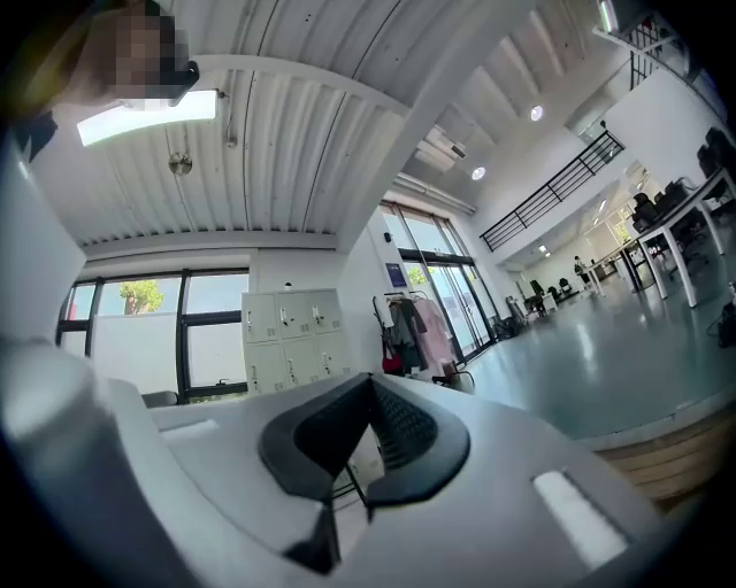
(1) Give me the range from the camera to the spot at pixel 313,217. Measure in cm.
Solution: 214.9 cm
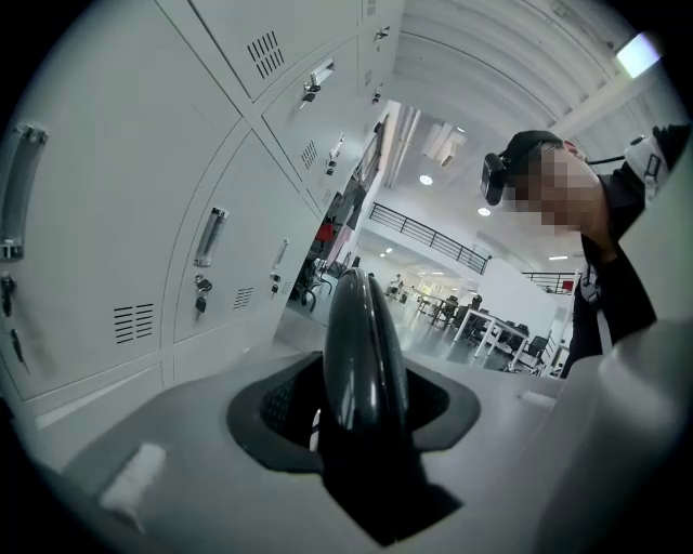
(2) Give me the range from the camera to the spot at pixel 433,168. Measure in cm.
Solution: 534.2 cm
